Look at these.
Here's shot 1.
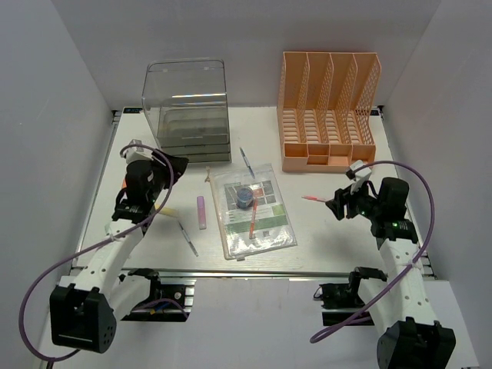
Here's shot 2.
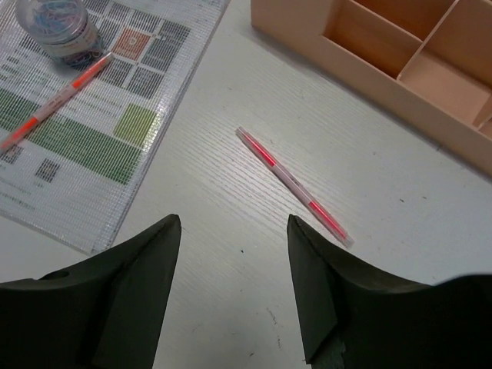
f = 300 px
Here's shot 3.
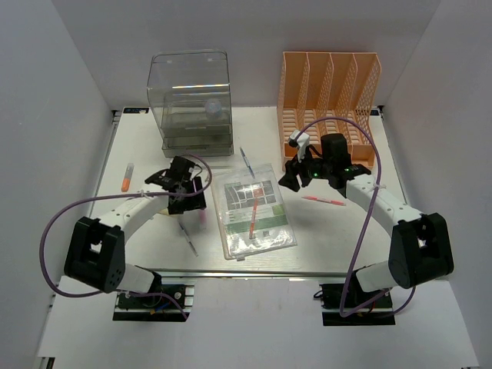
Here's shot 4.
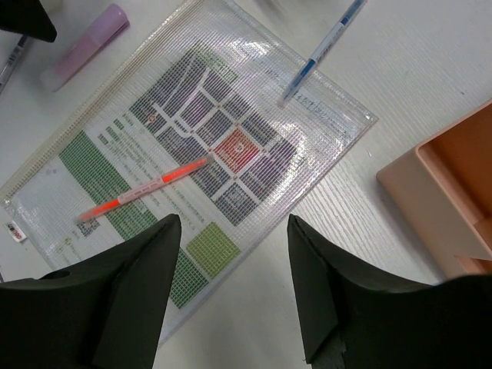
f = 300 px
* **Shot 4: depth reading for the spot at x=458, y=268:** 226 millimeters.
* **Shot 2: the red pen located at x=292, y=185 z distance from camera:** 282 millimeters.
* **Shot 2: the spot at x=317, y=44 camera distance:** 289 millimeters.
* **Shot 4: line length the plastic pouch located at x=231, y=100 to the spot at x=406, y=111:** 167 millimeters.
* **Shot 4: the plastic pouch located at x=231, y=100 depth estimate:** 302 millimeters.
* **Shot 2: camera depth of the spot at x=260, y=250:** 277 millimeters.
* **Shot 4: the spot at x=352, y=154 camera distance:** 281 millimeters.
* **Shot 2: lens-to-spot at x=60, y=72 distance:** 320 millimeters.
